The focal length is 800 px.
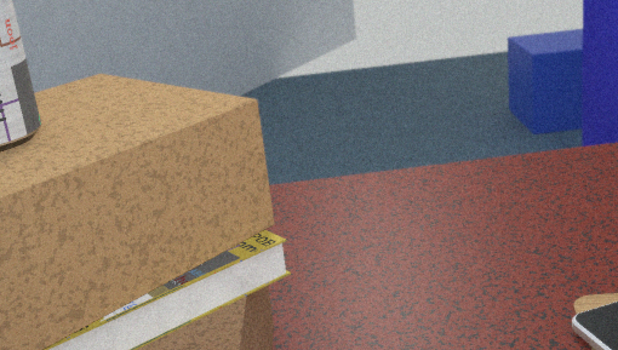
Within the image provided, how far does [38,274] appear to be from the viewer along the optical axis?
1.164 ft

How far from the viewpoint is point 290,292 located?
1.976 ft

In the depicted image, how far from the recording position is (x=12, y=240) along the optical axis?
343 mm

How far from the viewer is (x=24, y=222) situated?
346 mm

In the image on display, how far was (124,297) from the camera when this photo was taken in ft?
1.28

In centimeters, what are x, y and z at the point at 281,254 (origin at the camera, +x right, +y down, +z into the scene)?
(-1.5, 4.4, 44.3)

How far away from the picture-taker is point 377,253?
644 mm

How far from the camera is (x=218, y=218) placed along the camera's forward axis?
0.43m

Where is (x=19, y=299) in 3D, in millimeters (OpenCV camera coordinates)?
(-124, 53, 351)

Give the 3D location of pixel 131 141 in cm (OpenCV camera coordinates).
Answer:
(-8.5, -1.6, 38.6)

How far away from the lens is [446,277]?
1.952 feet

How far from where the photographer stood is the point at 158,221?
397mm
